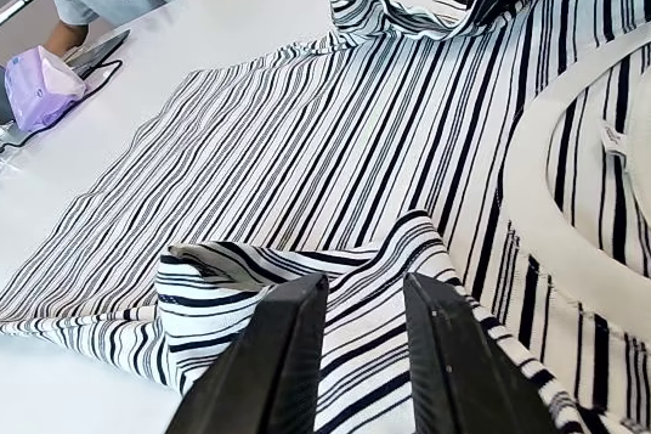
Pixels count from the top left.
grip width for the purple bag:
12 centimetres
the sleeve at column 73, row 12 range from camera:
93 centimetres
camera depth of the purple bag:
57 centimetres
